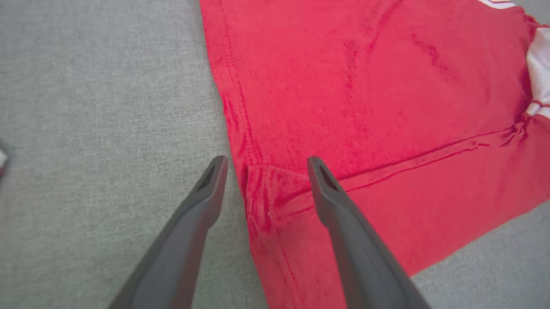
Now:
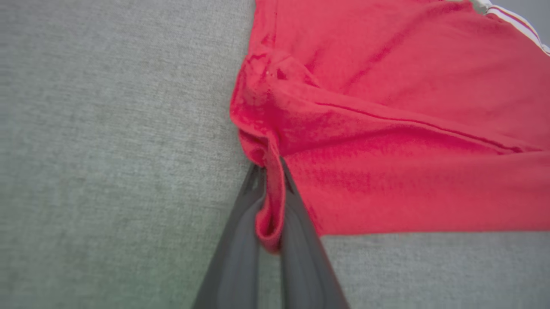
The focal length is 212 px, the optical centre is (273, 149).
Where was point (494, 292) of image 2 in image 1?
out of view
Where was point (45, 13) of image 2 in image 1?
out of view
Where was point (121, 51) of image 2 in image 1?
out of view
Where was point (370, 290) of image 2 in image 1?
out of view
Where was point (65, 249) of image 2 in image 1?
out of view
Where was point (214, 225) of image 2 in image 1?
out of view
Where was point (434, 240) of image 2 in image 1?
out of view
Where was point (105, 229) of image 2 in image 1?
out of view
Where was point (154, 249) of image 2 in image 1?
out of view
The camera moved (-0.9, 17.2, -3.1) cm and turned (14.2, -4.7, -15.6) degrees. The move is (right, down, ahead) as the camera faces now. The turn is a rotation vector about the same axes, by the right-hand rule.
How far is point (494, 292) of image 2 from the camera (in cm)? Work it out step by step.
In image 1: out of view, so can't triangulate
Depth ≈ 10.6 cm
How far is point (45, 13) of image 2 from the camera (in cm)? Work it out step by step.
In image 1: out of view, so can't triangulate
Depth ≈ 11.3 cm
